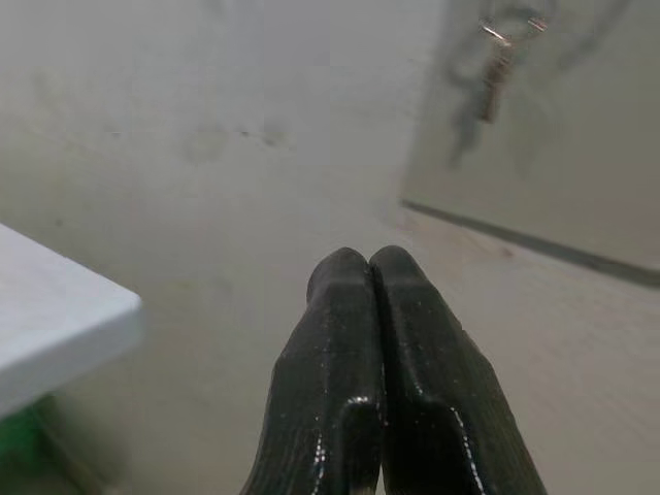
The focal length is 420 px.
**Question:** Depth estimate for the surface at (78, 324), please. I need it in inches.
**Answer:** approx. 13.1 inches

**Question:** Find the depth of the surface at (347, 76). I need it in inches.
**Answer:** approx. 13.1 inches

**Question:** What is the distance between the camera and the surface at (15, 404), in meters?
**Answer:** approx. 0.300 meters

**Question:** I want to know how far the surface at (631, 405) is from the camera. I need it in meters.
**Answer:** approx. 0.270 meters

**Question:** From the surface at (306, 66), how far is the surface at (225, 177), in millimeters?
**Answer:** approx. 142 millimeters

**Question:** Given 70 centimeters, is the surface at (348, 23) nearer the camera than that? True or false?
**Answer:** true

